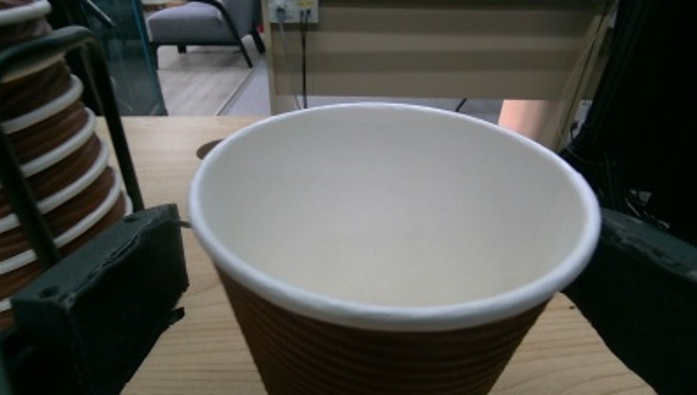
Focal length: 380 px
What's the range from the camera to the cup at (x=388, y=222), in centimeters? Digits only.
13
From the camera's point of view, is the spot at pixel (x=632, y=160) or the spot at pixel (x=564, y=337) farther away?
spot at pixel (x=632, y=160)
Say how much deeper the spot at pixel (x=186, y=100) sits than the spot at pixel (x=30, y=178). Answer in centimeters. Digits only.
224
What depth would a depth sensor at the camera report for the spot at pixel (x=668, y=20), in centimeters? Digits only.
100
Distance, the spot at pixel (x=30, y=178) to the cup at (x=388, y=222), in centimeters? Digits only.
12
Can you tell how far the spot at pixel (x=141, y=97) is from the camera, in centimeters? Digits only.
183
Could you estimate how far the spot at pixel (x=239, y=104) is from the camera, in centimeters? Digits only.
231
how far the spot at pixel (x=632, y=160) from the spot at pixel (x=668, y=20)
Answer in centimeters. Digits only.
40
